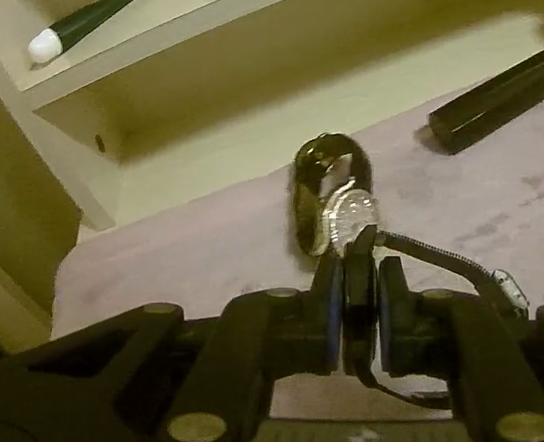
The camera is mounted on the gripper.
At what distance from the camera does point <402, 13> appear in cm?
Answer: 35.2 cm
How far off is point <16, 376> from whoever took this picture in cm?
Answer: 7.5 cm
Along the viewing direction, how far away is point <22, 322> in cm?
Answer: 45.5 cm
Tell me how far it is between point <152, 106> and point <275, 431>. Measure in cm.
Answer: 33.9 cm
i need the depth for point <152, 106>
Measure in cm.
Answer: 38.0 cm
